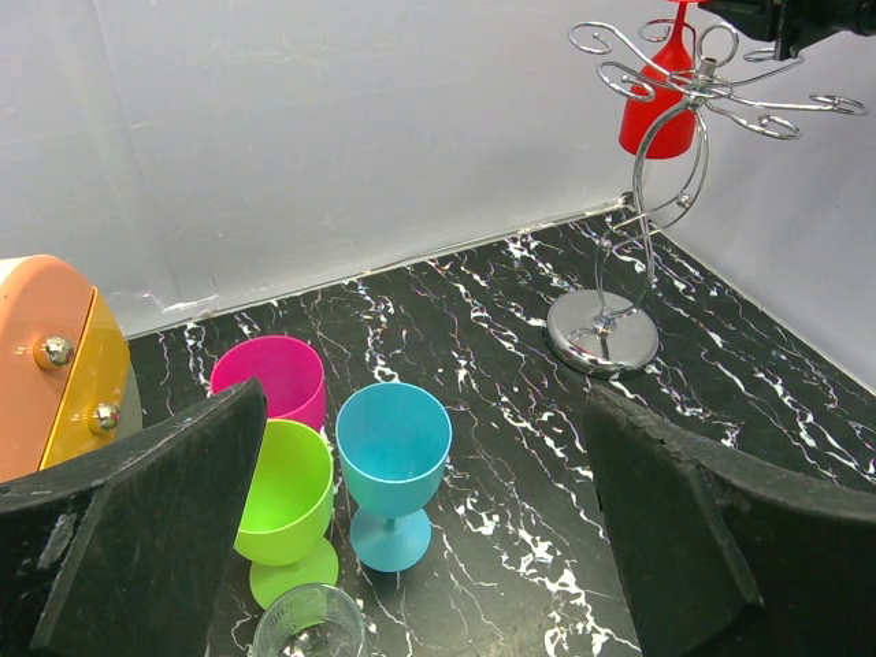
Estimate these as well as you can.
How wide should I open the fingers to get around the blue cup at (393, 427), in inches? Just about 2.6 inches.
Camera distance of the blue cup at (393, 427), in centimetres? It's roughly 42.7 centimetres from the lens.
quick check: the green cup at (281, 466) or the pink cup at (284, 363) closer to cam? It looks like the green cup is nearer.
